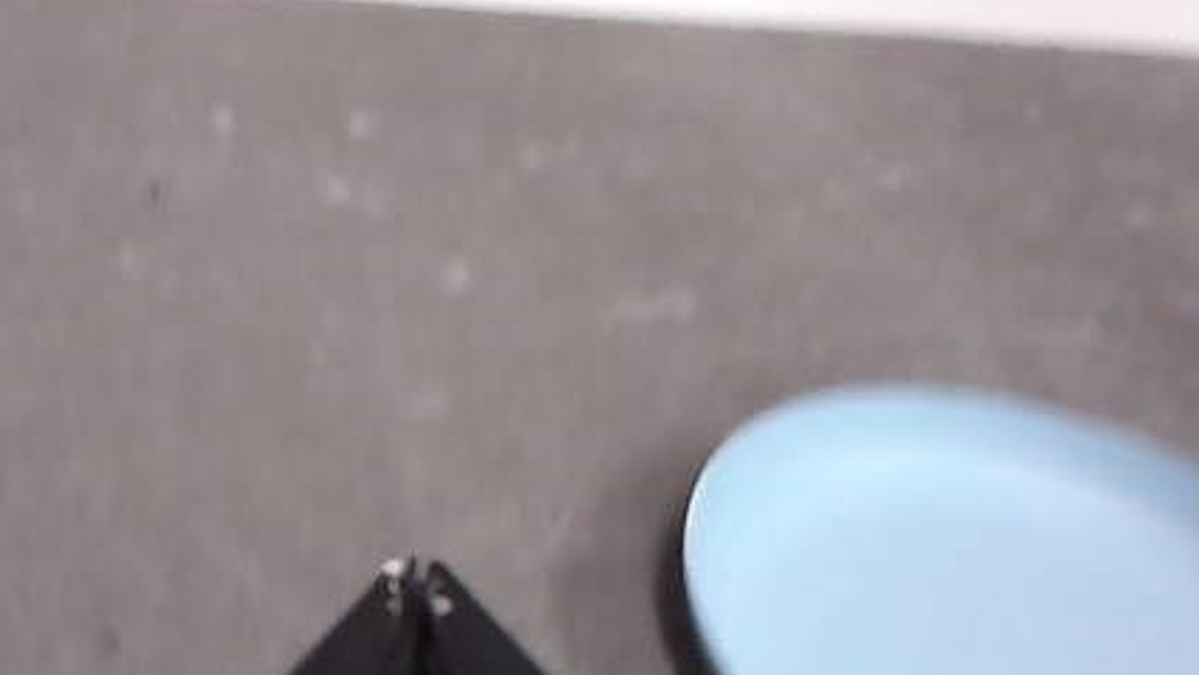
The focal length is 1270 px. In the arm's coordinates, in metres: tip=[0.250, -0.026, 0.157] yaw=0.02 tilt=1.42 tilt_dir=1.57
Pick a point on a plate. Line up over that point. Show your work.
Plate: at (1012, 639)
Where the gripper would land: below the picture
Offset right in the picture ≈ 0.176 m
Offset up in the picture ≈ 0.160 m
Picture right, in the arm's axes = (cos(yaw), sin(yaw)) = (cos(0.02), sin(0.02)) = (1.000, 0.020)
Picture up, in the arm's axes = (-sin(yaw), cos(yaw)) = (-0.020, 1.000)
Move = offset right · picture right + offset up · picture up = 0.176 · (1.000, 0.020) + 0.160 · (-0.020, 1.000) = (0.173, 0.164) m
New position = tip + move = (0.250, -0.026) + (0.173, 0.164) = (0.423, 0.138) m
Distance to move = √(0.173² + 0.164²) = 0.238 m
Lined up before the move (within 0.02 m)? 0.238 ≥ 0.02, so no
